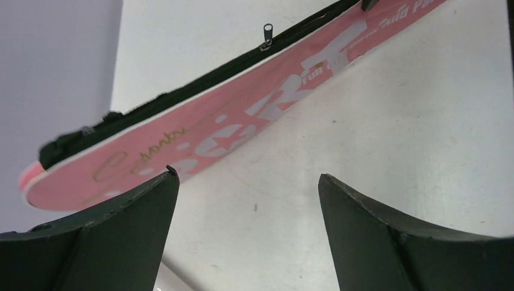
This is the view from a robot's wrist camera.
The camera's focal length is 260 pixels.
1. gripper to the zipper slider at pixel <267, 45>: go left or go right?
Right
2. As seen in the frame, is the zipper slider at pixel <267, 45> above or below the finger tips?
Above
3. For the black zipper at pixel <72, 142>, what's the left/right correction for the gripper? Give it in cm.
17.4 centimetres left
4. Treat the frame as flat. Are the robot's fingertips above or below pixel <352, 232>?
Above
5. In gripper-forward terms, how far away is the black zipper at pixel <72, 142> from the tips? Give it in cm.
8.1 centimetres
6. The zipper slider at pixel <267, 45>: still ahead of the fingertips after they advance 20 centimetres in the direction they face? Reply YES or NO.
NO
